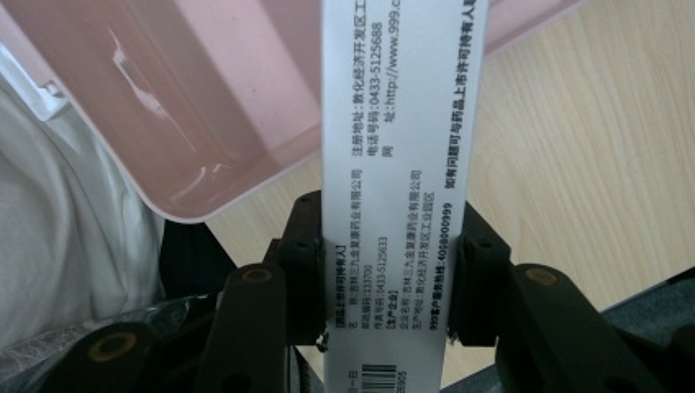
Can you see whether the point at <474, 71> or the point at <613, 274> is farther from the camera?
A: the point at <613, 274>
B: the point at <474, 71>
A

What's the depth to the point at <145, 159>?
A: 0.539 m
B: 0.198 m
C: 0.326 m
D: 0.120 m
B

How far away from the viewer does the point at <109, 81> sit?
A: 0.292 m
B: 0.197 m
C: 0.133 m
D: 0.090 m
B

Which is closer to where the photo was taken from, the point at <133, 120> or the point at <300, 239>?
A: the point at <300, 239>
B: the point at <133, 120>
A

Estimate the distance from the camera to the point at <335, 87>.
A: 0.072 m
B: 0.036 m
A

